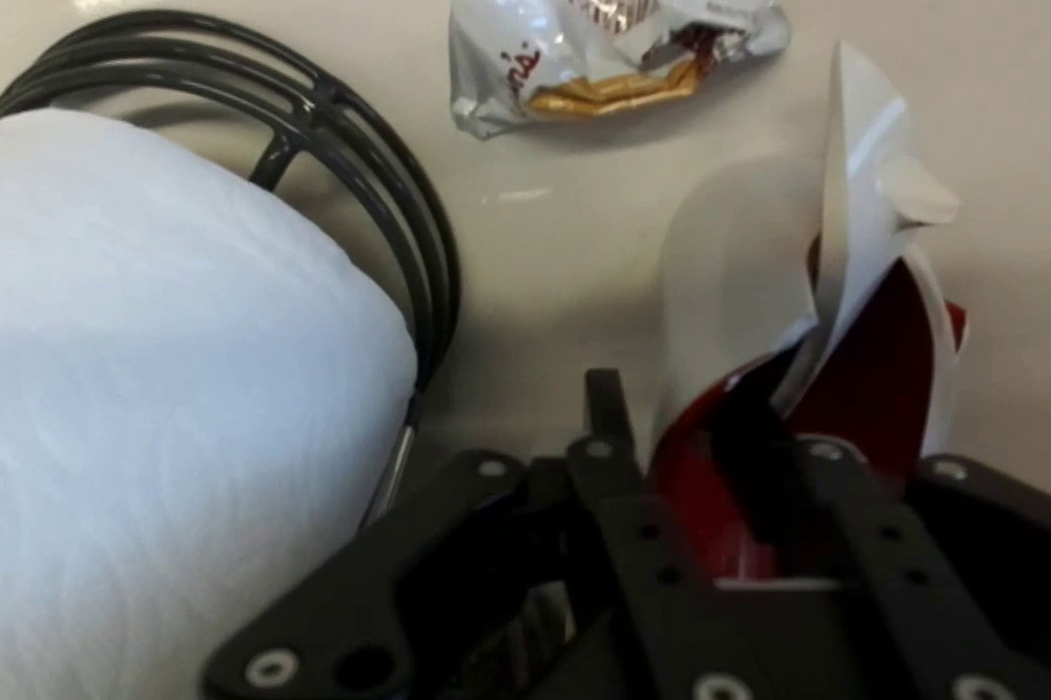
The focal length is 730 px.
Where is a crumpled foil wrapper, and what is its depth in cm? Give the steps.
Location: (609, 58)
Edges: (449, 61), (743, 61)
Size in the image = 743 - 449 = 294 px
Real size ~ 7.9 cm
Distance from the camera = focal length * real size / size in the image = 730 * 7.9 / 294 = 19.6 cm
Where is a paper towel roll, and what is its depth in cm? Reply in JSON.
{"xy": [123, 400], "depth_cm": 13.1}
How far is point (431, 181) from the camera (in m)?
0.244
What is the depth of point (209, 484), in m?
0.135
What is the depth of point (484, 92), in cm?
21.1
